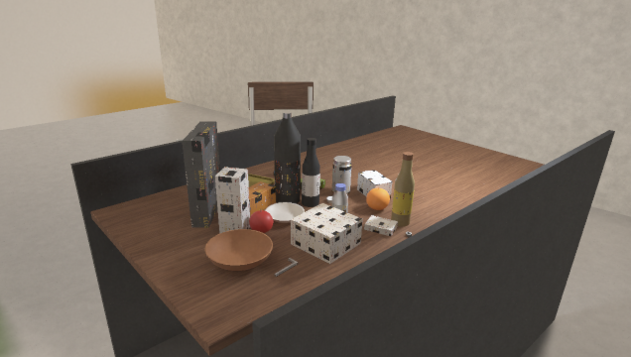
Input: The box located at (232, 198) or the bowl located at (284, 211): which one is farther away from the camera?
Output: the bowl
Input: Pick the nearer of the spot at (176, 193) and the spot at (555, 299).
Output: the spot at (176, 193)
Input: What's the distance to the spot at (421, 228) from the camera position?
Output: 135 cm
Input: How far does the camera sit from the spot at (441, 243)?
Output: 98 cm
